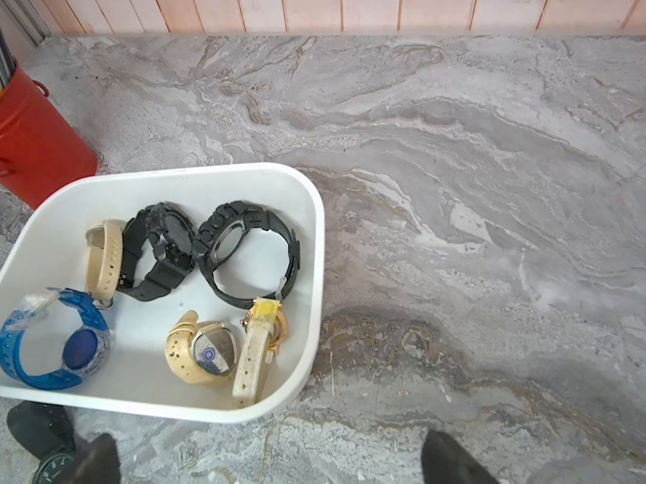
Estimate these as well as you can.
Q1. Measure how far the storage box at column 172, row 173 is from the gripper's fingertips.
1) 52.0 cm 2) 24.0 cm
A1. 2

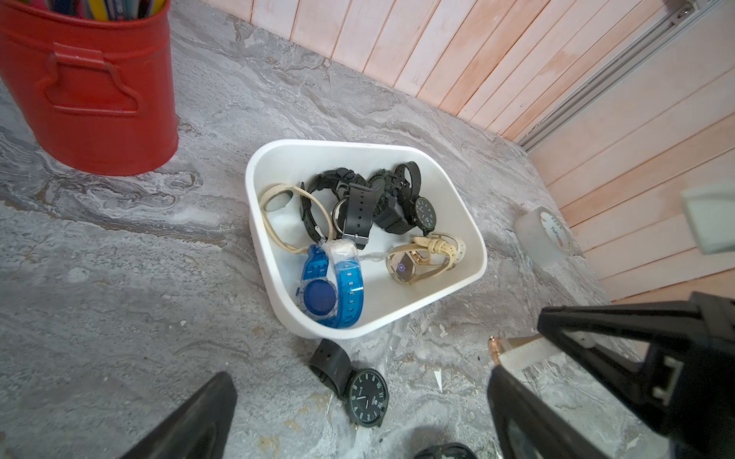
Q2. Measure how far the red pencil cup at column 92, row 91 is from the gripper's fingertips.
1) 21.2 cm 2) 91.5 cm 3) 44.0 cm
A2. 1

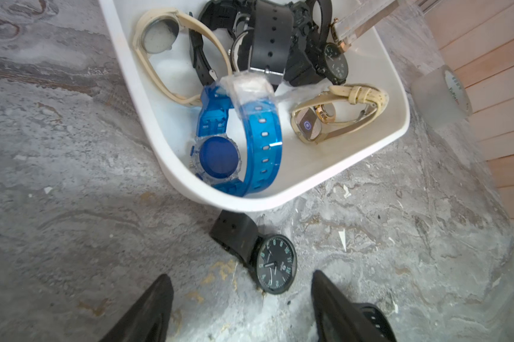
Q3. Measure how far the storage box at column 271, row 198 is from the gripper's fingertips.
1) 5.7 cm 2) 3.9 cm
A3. 2

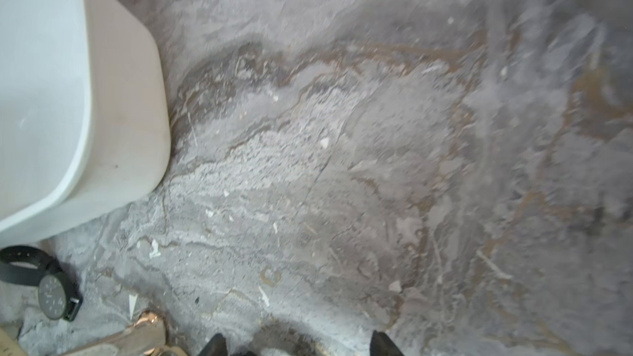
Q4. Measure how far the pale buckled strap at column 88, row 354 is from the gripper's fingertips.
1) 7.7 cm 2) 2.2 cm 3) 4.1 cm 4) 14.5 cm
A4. 4

